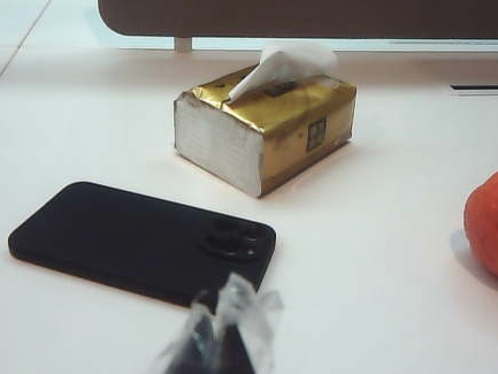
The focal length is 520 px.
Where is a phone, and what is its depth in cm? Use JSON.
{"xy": [158, 249], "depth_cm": 33.4}
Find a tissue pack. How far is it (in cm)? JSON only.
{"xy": [254, 139], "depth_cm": 38.6}
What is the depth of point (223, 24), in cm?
67.3
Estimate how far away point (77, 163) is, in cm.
43.5
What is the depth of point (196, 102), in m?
0.419
